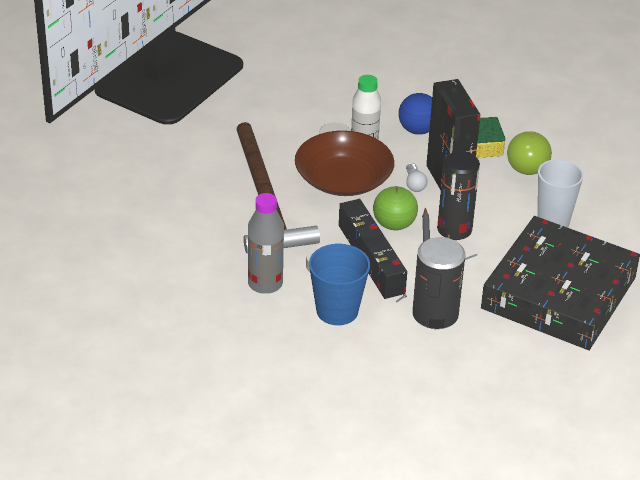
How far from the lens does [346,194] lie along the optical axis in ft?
8.467

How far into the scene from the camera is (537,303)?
93.67 inches

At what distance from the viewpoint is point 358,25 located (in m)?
2.977

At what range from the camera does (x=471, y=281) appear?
8.143 feet

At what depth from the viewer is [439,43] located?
9.651 ft

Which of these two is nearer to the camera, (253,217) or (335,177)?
(253,217)

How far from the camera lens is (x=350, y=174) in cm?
265.6

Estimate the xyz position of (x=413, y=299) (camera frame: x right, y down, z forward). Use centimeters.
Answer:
(13.2, 8.4, 240.7)

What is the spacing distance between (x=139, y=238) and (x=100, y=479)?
0.471 meters

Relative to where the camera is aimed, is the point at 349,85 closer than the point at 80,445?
No

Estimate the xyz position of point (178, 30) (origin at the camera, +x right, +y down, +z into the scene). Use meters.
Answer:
(-0.245, -0.363, 2.950)

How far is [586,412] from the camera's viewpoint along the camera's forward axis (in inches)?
90.18

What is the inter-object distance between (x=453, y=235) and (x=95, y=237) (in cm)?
53.2

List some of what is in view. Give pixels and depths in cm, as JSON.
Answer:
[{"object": "bottle", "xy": [265, 246], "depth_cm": 239.1}]

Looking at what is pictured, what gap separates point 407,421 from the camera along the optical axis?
2269mm

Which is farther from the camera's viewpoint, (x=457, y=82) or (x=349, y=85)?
(x=349, y=85)

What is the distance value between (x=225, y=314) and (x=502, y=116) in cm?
64.8

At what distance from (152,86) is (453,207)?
0.596 meters
